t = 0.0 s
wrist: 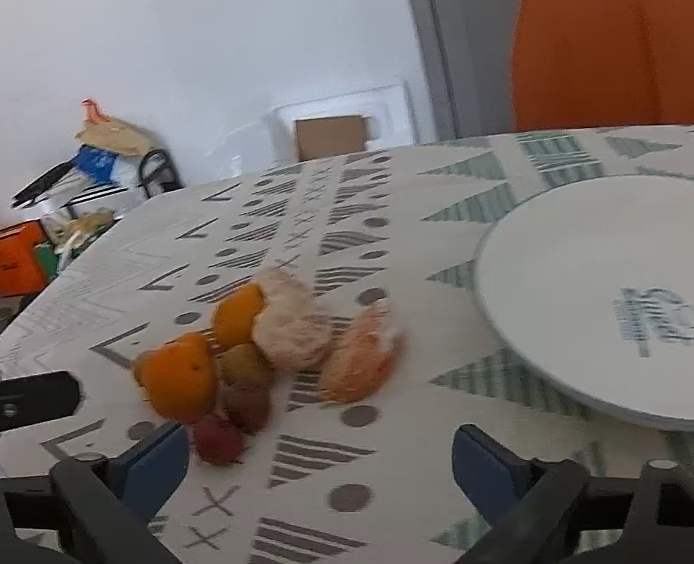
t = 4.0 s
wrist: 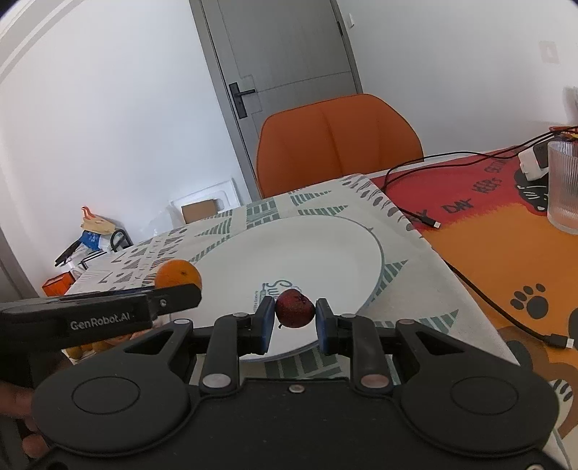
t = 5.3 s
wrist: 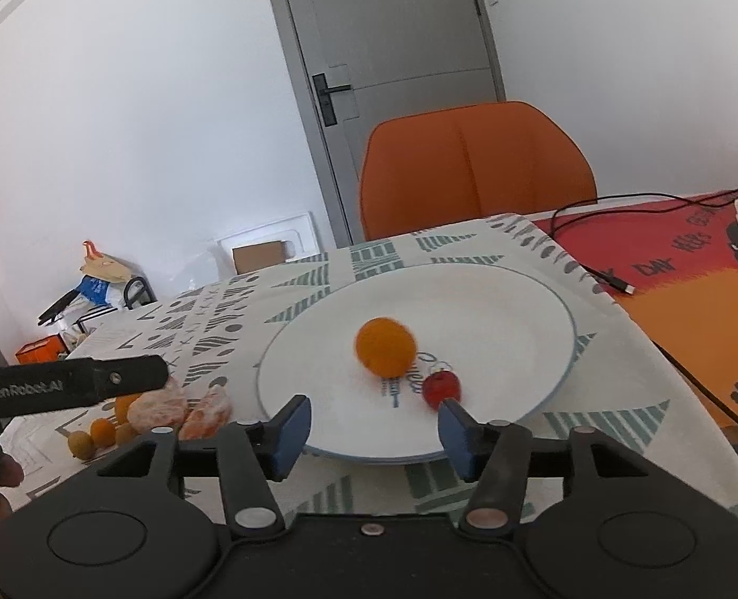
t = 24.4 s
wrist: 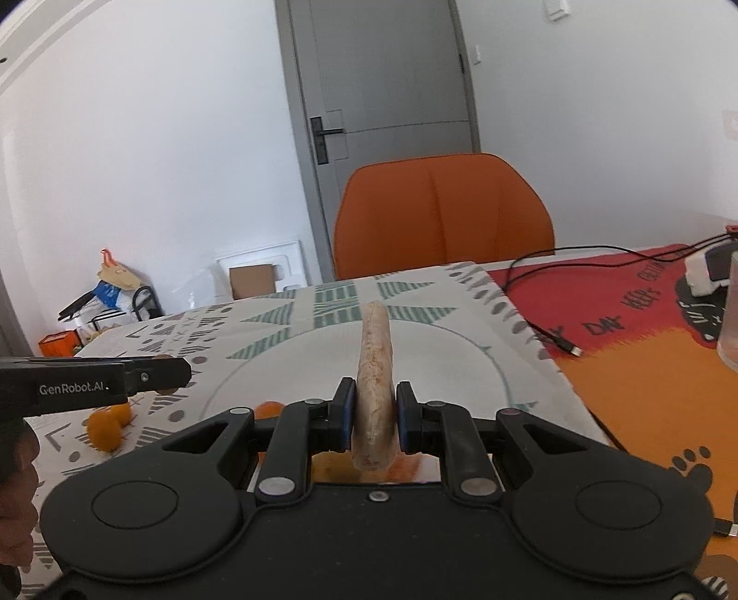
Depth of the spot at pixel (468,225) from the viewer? 72.9cm
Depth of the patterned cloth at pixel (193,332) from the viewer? 42.3cm
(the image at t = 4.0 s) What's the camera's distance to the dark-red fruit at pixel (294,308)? 12.4cm
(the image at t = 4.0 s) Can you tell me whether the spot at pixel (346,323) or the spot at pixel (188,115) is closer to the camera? the spot at pixel (346,323)
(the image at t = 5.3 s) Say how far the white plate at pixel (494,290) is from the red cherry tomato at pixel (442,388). 10.6cm
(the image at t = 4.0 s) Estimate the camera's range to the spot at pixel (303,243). 30.7cm
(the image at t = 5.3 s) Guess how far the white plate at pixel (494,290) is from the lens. 29.0cm
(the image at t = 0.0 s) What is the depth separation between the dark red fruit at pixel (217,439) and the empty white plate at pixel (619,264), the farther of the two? 4.7cm
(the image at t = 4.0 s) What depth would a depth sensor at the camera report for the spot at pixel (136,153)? 151.0cm
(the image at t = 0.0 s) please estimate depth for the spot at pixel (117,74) 173.8cm
